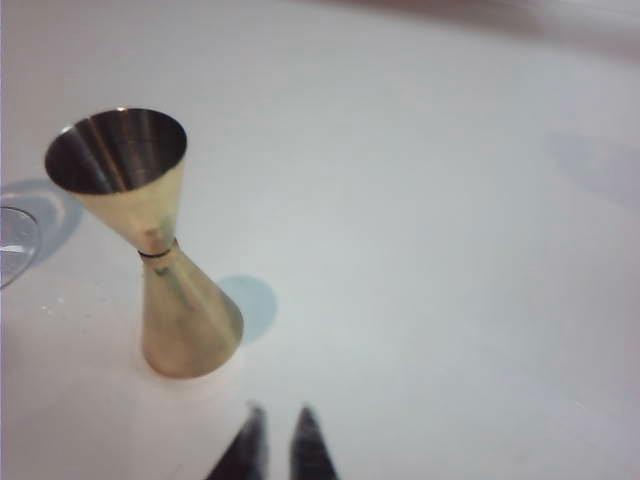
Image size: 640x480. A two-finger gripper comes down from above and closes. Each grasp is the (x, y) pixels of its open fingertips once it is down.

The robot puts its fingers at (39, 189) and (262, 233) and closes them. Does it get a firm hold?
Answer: Yes

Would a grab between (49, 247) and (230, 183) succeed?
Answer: Yes

